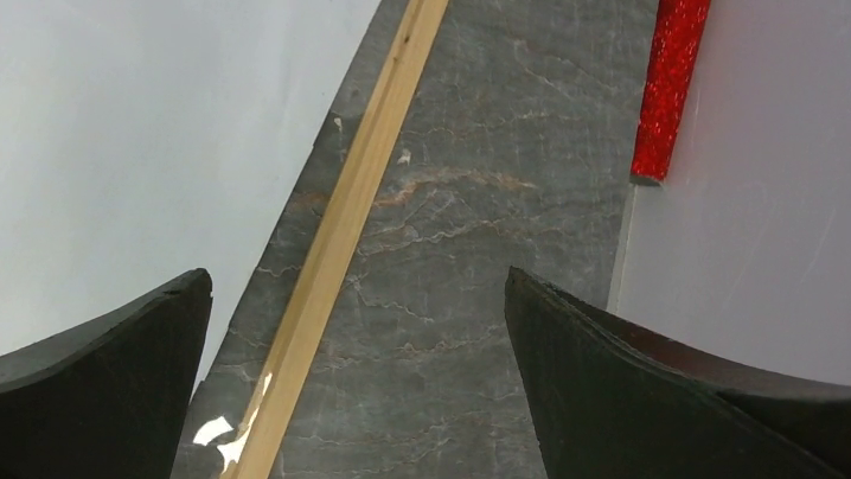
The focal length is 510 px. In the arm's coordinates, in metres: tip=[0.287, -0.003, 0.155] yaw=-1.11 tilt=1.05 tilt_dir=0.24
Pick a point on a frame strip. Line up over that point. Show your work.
Frame strip: at (370, 171)
Going straight down, the gripper lands at: (263, 281)
Error right in the picture ~ 0.058 m
Error up in the picture ~ 0.065 m
Picture right, in the arm's axes = (cos(yaw), sin(yaw)) = (cos(-1.11), sin(-1.11)) = (0.445, -0.896)
Picture up, in the arm's axes = (-sin(yaw), cos(yaw)) = (0.896, 0.445)
Move = error right * picture right + error up * picture up = 0.058 * (0.445, -0.896) + 0.065 * (0.896, 0.445) = (0.084, -0.023) m
Target = tip + move = (0.287, -0.003) + (0.084, -0.023) = (0.371, -0.026) m
Length of the move = sqrt(0.084**2 + (-0.023)**2) = 0.087 m
Lined up to begin with (within 0.02 m)? 0.087 >= 0.02, so no
